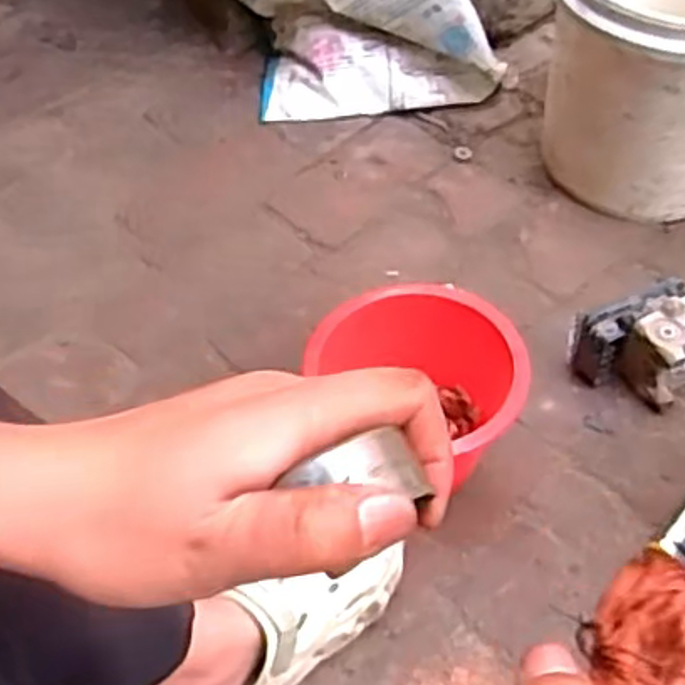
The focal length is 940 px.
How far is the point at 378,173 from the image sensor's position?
1.092 metres

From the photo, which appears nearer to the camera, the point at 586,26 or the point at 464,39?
the point at 586,26

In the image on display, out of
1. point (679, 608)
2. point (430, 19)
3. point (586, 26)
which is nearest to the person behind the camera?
point (679, 608)

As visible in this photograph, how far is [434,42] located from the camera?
1.086m

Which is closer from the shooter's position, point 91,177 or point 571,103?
point 571,103

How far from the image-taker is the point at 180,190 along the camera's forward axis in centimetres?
109.7

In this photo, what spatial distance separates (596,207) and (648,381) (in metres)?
0.243

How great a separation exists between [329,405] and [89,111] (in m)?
1.041

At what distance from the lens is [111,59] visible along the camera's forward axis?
1.253 metres

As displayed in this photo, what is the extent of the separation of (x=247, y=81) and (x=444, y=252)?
38.7cm

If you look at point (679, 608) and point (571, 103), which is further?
point (571, 103)

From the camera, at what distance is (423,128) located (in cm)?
112.6

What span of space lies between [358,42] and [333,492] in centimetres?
97.2

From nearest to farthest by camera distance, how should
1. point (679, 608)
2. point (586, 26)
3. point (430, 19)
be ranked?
1. point (679, 608)
2. point (586, 26)
3. point (430, 19)

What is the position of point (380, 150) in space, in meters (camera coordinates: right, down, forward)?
(0.045, -0.228, 1.111)

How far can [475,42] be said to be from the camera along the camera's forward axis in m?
1.088

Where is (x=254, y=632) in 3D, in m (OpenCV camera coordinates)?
(-0.062, 0.205, 0.667)

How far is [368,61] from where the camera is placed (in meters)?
1.132

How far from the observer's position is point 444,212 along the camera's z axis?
1.052 m

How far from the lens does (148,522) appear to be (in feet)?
0.833

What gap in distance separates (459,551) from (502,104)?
0.576 m

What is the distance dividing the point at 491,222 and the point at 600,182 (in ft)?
0.405

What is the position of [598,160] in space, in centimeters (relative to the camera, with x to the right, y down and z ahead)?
(26.5, -18.9, 97.0)
